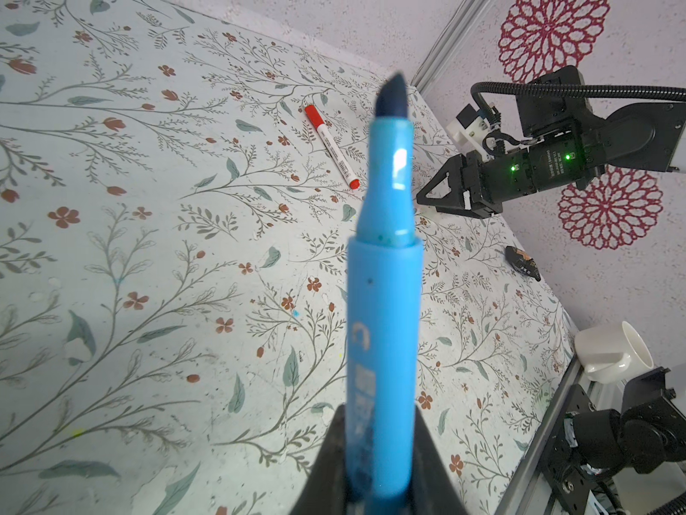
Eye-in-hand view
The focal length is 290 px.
open gripper how much for the white cup? No need to be exact. Reply in plain English. -> The estimated width of the white cup is 115 mm.
Please identify which of the blue pen @ column 385, row 249 and the white cup is nearest the camera. Reply in plain English. -> Weighing the blue pen @ column 385, row 249 against the white cup for camera distance, the nearer is the blue pen.
how far between the blue pen @ column 385, row 249 and the white cup @ column 611, row 347
No need to be exact. Reply in plain English. -> The blue pen @ column 385, row 249 and the white cup @ column 611, row 347 are 625 mm apart.
What's the depth of the white pen @ column 348, row 174 in this frame? No need to be exact. Reply in plain English. -> Relative to the camera, the white pen @ column 348, row 174 sits at a depth of 417 mm.
